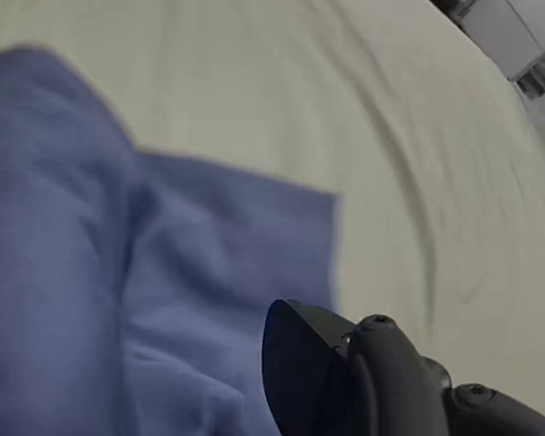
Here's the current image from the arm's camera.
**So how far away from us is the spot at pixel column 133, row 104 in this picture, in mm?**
Around 252 mm.

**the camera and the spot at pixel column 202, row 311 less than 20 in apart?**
Yes.

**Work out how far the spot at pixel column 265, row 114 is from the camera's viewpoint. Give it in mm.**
I'd say 332 mm.

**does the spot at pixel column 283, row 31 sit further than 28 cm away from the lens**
Yes.

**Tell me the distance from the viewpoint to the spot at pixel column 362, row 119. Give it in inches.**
It's 16.8 in away.

